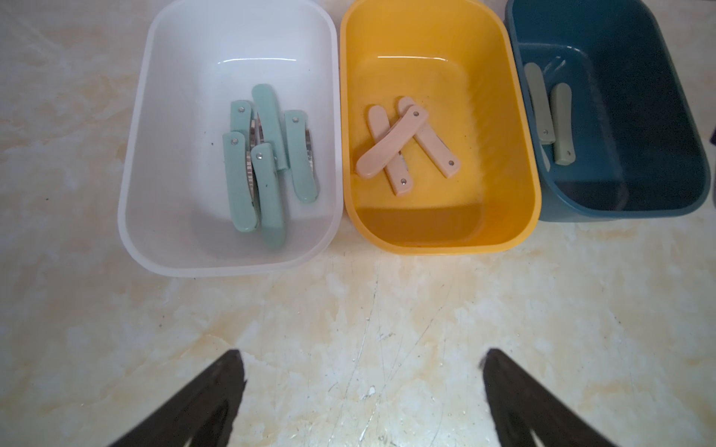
In the gripper frame, how far must I translate up or down so I'm aligned with the white box at <131, 155> in cm?
Up: 4.4 cm

What's the horizontal offset of the yellow box at <503, 135> from the tool tip in this view in cm?
Right: 14.0 cm

how much to nudge the hand left or right for the white box at <131, 155>
(Unit: cm)
Left: 17.4 cm

From the fingertips, how far forward (along the gripper axis) is the yellow box at <503, 135> in cm?
18.9 cm

Report the depth value at the white box at <131, 155>. (Unit: cm)
19.1 cm

